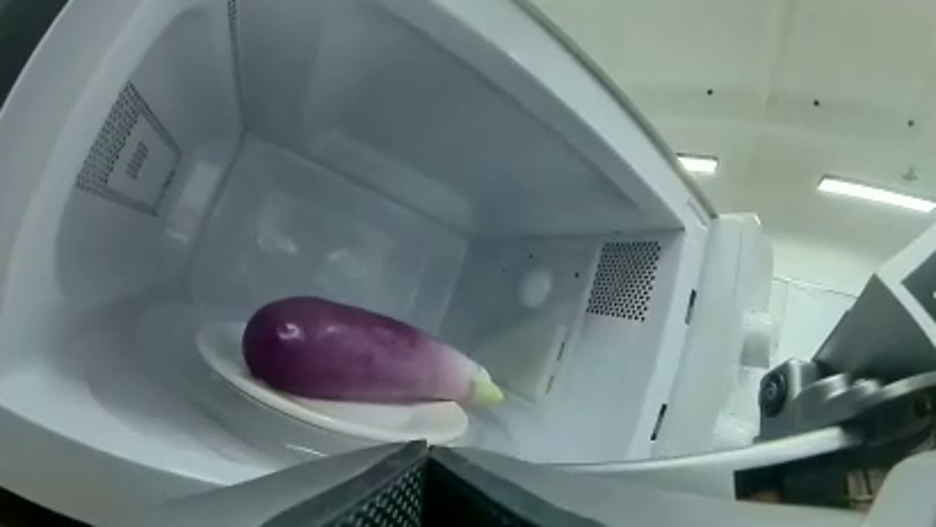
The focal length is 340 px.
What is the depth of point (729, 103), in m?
2.62
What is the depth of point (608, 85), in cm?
14.9
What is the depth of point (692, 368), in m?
0.19
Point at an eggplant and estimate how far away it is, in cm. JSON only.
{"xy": [311, 347], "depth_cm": 13.3}
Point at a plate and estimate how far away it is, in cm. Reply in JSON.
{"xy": [402, 430], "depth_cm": 13.9}
